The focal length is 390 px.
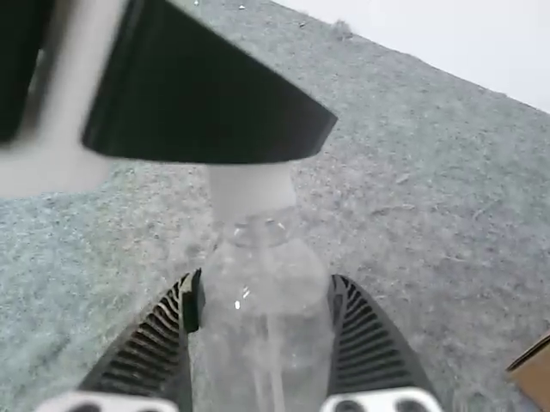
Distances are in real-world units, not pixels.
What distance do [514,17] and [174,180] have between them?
13.67 inches

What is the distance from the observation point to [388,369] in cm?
8.2

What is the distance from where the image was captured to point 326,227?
0.273 metres

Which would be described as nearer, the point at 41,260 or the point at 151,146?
the point at 151,146

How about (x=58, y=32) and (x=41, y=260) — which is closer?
(x=58, y=32)

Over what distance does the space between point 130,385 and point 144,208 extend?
21.3cm

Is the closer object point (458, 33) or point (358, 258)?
point (358, 258)

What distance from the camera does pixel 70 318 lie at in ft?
0.756

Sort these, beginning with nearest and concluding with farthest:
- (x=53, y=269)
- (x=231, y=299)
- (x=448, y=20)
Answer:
(x=231, y=299) < (x=53, y=269) < (x=448, y=20)

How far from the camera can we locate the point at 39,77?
5.1 cm

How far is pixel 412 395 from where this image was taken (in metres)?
0.076

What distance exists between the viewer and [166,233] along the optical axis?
0.266 meters

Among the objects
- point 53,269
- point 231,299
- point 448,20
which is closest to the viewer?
point 231,299

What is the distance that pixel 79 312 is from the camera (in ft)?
0.763

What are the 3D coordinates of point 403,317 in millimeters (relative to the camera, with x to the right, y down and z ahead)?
(72, 66, 231)

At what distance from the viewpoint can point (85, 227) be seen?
0.272 metres

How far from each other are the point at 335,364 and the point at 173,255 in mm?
186

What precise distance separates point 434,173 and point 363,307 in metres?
0.233

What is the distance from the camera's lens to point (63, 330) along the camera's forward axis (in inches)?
8.91

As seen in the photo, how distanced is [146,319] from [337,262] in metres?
0.167

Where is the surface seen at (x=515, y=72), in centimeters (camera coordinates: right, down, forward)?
(23.6, -13.6, 39.3)

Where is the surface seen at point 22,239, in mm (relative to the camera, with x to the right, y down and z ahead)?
(-177, 23, 265)

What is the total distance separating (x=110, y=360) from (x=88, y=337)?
15.8 centimetres
